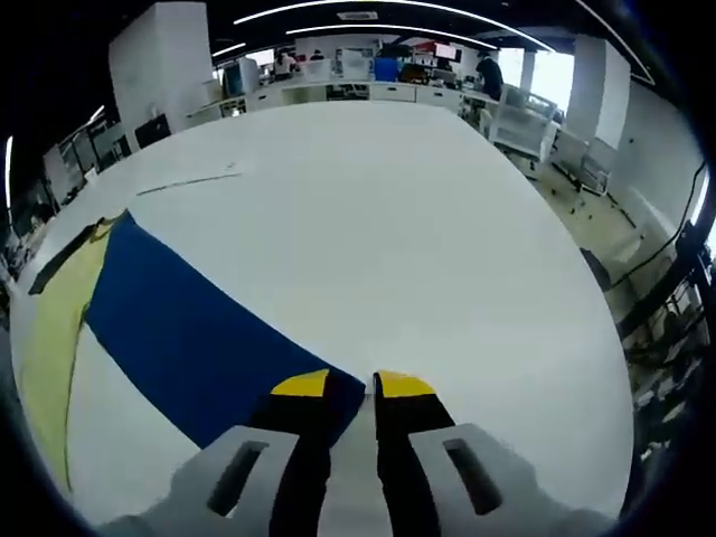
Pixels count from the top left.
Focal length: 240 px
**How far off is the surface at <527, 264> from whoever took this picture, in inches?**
About 6.5 in

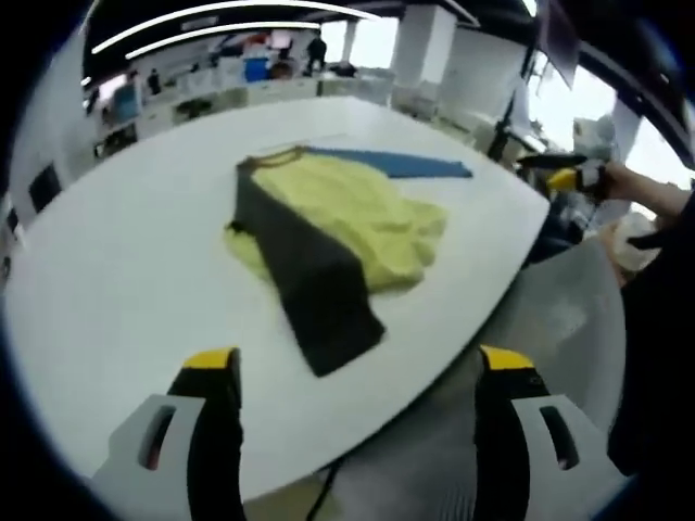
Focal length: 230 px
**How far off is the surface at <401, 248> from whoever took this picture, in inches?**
About 11.5 in

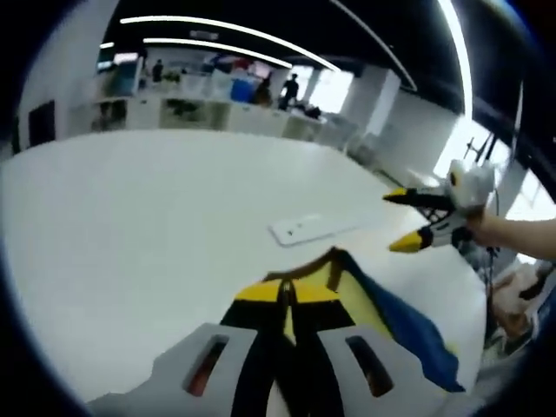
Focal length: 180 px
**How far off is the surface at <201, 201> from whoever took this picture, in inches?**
About 12.8 in

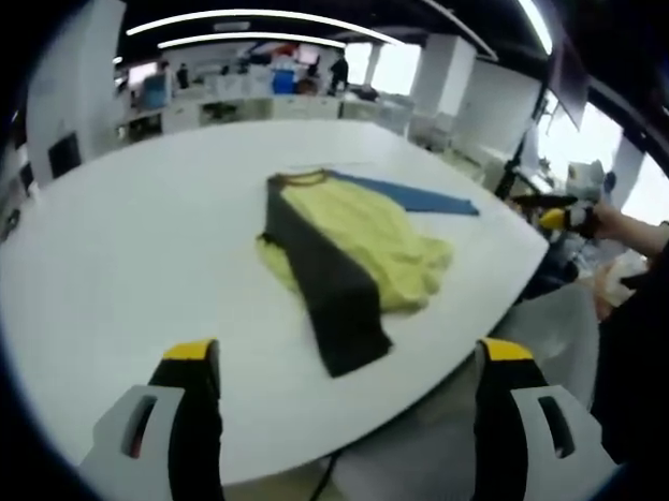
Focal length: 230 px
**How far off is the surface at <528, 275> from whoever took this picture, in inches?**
About 16.0 in

